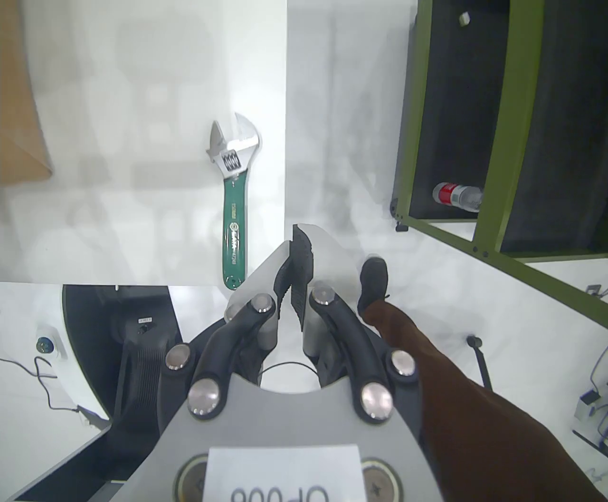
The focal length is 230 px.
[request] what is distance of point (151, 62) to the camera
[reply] About 168 millimetres from the camera.
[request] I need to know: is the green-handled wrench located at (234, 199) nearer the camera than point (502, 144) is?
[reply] Yes.
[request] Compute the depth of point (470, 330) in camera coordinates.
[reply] About 1059 millimetres from the camera.
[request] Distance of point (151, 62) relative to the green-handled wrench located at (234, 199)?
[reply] My estimate is 123 millimetres.
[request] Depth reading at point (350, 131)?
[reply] Roughly 757 millimetres from the viewpoint.
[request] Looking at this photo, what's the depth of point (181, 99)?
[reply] It's about 178 millimetres away.
